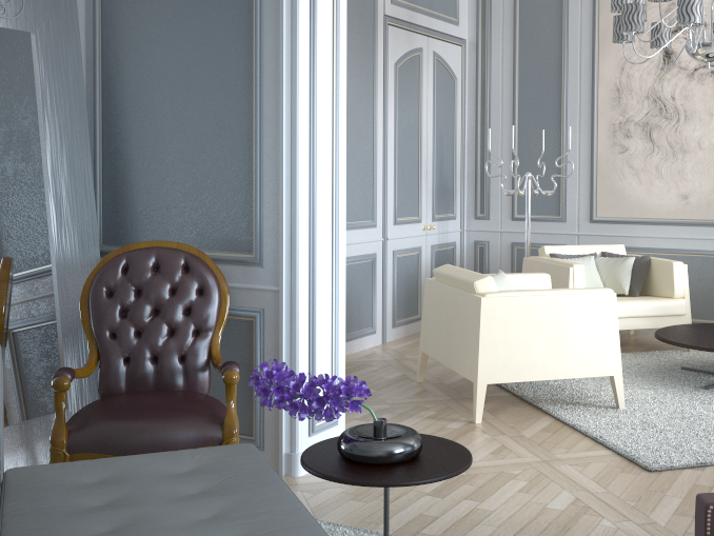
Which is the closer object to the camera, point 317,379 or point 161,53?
point 317,379

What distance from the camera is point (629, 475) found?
10.9 feet

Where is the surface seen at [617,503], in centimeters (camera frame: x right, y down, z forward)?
(85, 77, 306)

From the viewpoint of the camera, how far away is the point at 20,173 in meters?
3.37

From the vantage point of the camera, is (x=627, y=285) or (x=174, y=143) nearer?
(x=174, y=143)

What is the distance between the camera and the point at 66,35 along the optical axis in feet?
11.7

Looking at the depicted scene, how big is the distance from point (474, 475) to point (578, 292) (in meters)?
1.17

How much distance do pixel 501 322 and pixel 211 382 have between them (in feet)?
4.24

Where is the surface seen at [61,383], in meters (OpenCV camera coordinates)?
(-0.88, 0.34, 2.88)

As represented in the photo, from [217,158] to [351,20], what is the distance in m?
2.29

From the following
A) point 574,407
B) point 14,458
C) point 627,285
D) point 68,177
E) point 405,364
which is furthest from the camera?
point 627,285

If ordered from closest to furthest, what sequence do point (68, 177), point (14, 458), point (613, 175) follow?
1. point (14, 458)
2. point (68, 177)
3. point (613, 175)

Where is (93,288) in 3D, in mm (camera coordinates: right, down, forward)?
(-900, 65, 3282)

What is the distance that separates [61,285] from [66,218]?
25cm

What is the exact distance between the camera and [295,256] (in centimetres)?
331

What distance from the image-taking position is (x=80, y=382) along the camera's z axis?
354cm

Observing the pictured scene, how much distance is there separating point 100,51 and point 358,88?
6.92ft

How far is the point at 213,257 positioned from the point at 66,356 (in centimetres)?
63

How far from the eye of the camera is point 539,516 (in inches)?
116

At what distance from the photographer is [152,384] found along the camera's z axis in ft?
10.7

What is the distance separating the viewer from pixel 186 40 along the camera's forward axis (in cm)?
347

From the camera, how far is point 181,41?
3.49 metres
